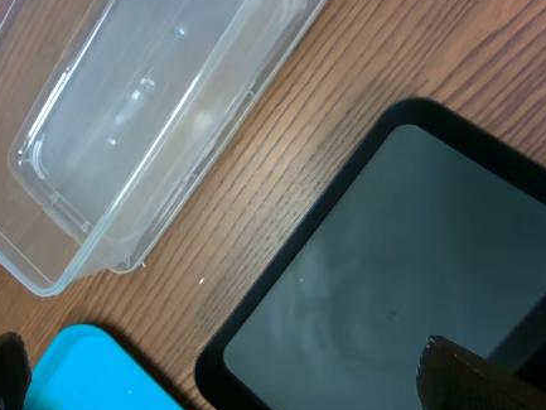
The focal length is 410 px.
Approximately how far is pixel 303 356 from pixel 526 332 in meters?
0.154

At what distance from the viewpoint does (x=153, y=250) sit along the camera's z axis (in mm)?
363

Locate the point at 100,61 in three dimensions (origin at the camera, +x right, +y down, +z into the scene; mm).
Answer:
(-165, -138, 373)

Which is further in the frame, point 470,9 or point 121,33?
point 121,33

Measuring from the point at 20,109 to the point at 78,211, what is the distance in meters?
0.133

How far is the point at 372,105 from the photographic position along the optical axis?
323 mm

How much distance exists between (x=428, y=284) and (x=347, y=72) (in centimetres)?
17.0

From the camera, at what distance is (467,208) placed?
30.6cm

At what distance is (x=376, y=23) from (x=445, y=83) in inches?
2.73

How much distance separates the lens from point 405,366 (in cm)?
31.4

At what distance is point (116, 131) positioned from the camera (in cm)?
36.9

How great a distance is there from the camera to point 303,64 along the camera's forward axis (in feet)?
1.098

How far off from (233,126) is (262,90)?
3.8cm

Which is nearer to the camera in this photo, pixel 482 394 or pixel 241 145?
pixel 482 394

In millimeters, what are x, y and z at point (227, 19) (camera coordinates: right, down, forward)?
(-39, -158, 345)

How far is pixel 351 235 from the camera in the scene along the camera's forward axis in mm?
322

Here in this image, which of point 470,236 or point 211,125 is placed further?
point 211,125

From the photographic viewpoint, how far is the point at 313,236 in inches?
12.91

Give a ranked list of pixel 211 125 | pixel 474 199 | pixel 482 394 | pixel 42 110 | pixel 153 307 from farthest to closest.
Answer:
pixel 42 110 > pixel 153 307 > pixel 211 125 > pixel 474 199 > pixel 482 394

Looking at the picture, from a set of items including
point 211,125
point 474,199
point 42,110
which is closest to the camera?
point 474,199

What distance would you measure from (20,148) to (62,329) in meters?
0.191

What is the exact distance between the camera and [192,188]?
0.352m

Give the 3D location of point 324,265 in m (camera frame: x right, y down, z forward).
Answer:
(0.039, 0.047, 0.326)
